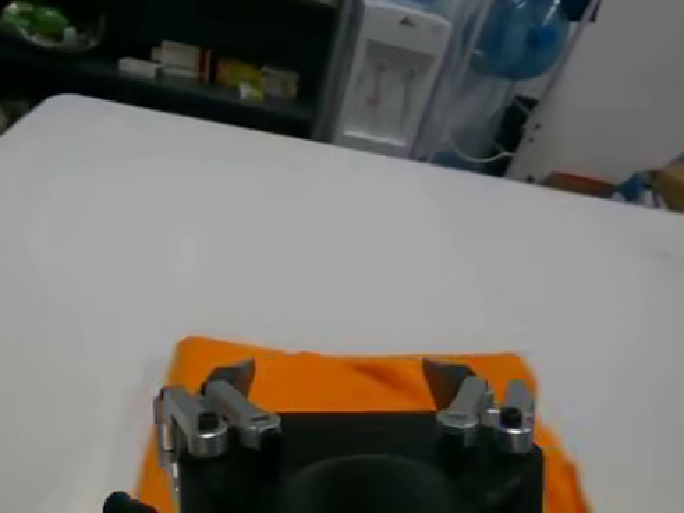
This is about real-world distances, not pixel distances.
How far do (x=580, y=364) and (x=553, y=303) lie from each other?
0.276ft

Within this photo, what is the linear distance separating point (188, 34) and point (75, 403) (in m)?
1.779

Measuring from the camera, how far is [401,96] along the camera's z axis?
161.9 centimetres

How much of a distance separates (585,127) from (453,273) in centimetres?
201.7

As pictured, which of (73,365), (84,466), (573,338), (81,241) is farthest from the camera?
(573,338)

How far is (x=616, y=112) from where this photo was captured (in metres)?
2.091

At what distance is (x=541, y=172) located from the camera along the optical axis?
7.366 feet

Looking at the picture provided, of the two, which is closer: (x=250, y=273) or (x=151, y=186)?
(x=250, y=273)

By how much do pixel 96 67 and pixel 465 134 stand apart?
59.72 inches

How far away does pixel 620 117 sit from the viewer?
2.106 meters

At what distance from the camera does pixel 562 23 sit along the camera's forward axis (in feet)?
4.895

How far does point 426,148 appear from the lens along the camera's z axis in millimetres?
2018

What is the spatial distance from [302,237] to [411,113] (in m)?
1.327

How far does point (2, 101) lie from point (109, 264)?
1.804 meters

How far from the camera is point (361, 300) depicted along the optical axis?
0.408 metres

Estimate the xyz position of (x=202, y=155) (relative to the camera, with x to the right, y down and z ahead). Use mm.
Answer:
(-170, -122, 550)

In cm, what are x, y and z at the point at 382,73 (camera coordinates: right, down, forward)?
(13.5, -62.0, 156.0)

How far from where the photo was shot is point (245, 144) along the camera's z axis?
23.63 inches

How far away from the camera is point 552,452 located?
0.317 metres

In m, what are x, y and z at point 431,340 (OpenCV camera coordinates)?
(0.075, 0.071, 0.389)

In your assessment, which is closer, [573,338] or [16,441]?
[16,441]

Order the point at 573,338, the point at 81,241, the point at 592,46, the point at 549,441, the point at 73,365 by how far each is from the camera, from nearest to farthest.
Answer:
the point at 73,365 → the point at 549,441 → the point at 81,241 → the point at 573,338 → the point at 592,46
